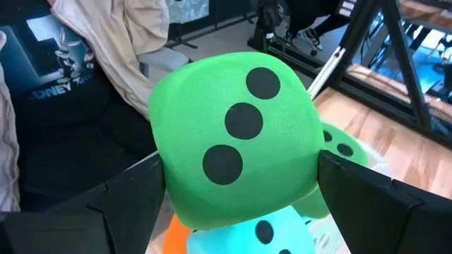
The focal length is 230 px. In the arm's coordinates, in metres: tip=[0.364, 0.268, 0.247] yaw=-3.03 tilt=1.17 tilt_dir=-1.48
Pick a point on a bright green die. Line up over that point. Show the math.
Bright green die: pixel (236, 137)
Spot straight below the gripper: (246, 164)
Error right in the picture ≈ -0.006 m
Error up in the picture ≈ 0.003 m
Picture right, in the arm's axes = (cos(yaw), sin(yaw)) = (cos(-3.03), sin(-3.03)) = (-0.994, -0.111)
Picture up, in the arm's axes = (-sin(yaw), cos(yaw)) = (0.111, -0.994)
Move = error right * picture right + error up * picture up = -0.006 * (-0.994, -0.111) + 0.003 * (0.111, -0.994) = (0.006, -0.002) m
New position = tip + move = (0.364, 0.268) + (0.006, -0.002) = (0.370, 0.266) m
Length of the move = sqrt(0.006^2 + (-0.002)^2) = 0.006 m
Lined up before the move (within 0.02 m)? 0.006 < 0.02, so yes
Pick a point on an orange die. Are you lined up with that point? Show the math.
Orange die: pixel (176, 236)
Spot straight below the gripper: (246, 164)
Error right in the picture ≈ -0.055 m
Error up in the picture ≈ 0.031 m (measured parallel to the ground, though from here the point appears below the landing spot)
Picture right, in the arm's axes = (cos(yaw), sin(yaw)) = (cos(-3.03), sin(-3.03)) = (-0.994, -0.111)
Picture up, in the arm's axes = (-sin(yaw), cos(yaw)) = (0.111, -0.994)
Move = error right * picture right + error up * picture up = -0.055 * (-0.994, -0.111) + 0.031 * (0.111, -0.994) = (0.058, -0.025) m
New position = tip + move = (0.364, 0.268) + (0.058, -0.025) = (0.422, 0.243) m
Length of the move = sqrt(0.058^2 + (-0.025)^2) = 0.063 m
Lined up (within 0.02 m)? 0.063 >= 0.02, so no
